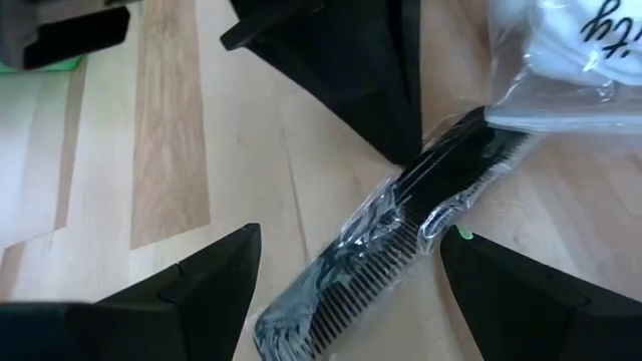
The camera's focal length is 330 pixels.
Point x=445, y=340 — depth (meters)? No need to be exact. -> About 0.10 m from the camera.
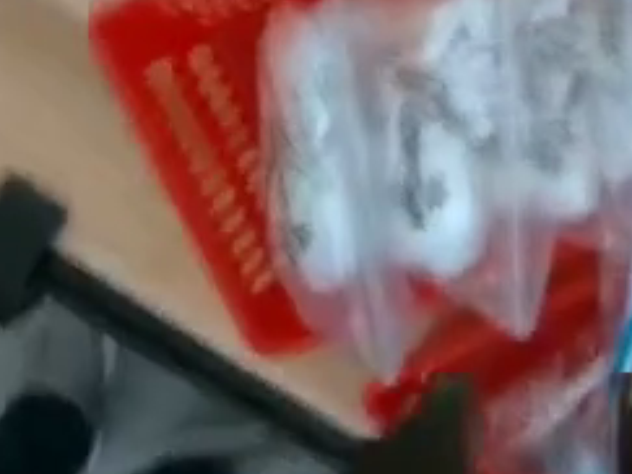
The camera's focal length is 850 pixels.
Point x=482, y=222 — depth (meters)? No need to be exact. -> About 0.22 m from the camera.
